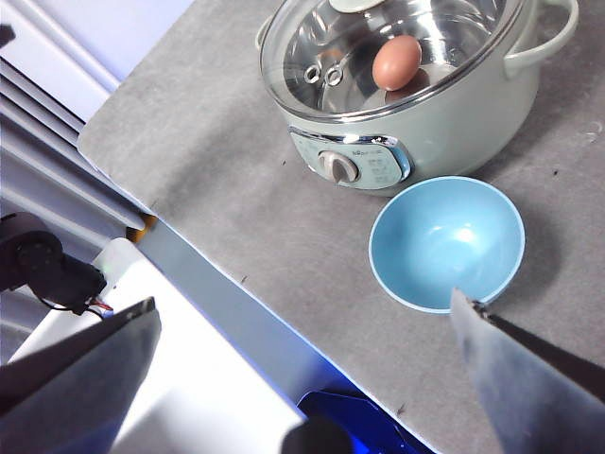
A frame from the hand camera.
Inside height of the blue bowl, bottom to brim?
46 millimetres
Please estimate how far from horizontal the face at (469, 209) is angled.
61 degrees
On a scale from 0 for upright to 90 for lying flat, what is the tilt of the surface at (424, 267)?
74 degrees
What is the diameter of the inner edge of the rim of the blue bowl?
112 millimetres
